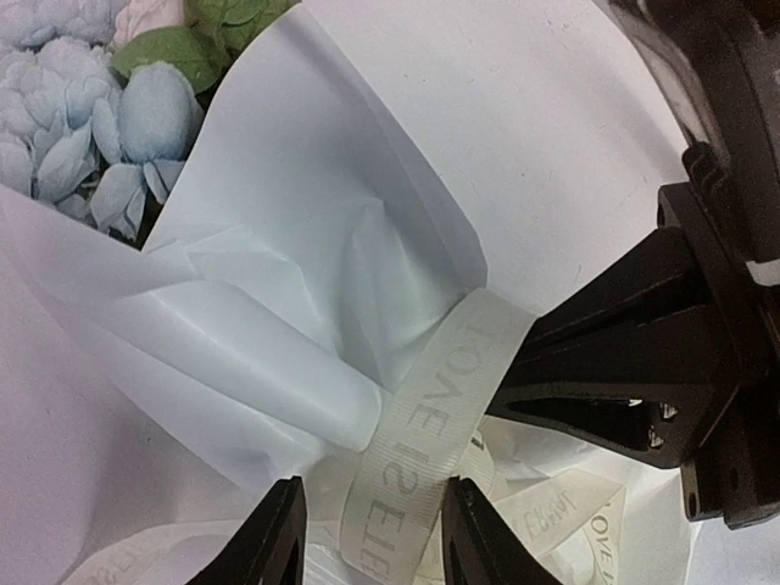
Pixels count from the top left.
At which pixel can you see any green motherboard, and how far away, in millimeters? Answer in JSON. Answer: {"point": null, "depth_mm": null}
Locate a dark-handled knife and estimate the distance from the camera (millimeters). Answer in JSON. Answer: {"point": null, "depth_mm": null}
